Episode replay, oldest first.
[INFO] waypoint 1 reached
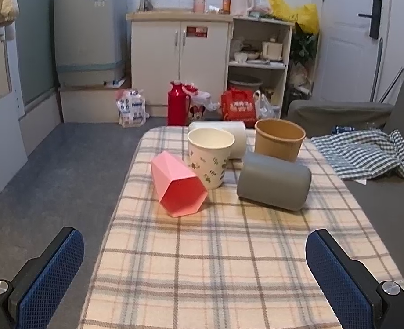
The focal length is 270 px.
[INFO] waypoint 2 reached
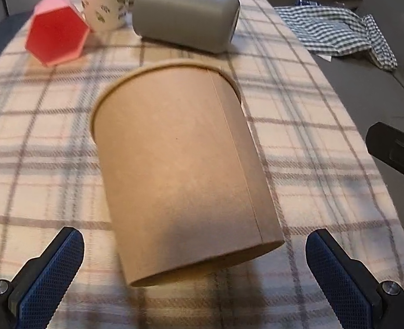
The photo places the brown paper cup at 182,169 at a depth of 3.9 inches.
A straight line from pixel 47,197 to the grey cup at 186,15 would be 8.1 inches long.
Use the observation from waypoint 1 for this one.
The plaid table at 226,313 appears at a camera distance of 9.9 inches.
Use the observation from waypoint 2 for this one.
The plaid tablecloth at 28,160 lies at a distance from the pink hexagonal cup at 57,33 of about 5.4 inches.
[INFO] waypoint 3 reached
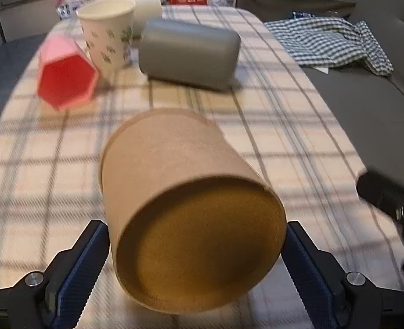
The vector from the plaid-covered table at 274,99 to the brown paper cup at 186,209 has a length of 9.8 inches.
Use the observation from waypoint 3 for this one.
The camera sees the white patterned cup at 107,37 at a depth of 10.8 inches.
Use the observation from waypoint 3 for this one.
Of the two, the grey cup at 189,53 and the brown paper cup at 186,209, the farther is the grey cup.
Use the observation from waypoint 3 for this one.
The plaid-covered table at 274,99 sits 12.0 inches from the camera.
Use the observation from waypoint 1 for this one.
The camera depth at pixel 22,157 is 52.5 inches.
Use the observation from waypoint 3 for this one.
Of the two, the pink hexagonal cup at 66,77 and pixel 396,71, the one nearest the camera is the pink hexagonal cup at 66,77.
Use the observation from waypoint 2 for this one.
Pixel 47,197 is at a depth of 6.3 inches.
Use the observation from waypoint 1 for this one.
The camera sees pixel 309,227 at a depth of 14.6 inches.
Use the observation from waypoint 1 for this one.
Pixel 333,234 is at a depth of 13.9 inches.
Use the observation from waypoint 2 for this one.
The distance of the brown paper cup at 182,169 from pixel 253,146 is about 1.6 inches.
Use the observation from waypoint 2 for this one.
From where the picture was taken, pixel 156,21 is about 9.7 inches away.
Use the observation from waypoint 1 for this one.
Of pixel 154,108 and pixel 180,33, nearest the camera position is pixel 180,33.
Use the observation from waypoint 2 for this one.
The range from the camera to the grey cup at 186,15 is 9.4 inches.
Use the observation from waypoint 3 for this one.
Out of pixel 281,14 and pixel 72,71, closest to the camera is pixel 72,71.
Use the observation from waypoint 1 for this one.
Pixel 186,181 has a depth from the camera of 14.1 inches.
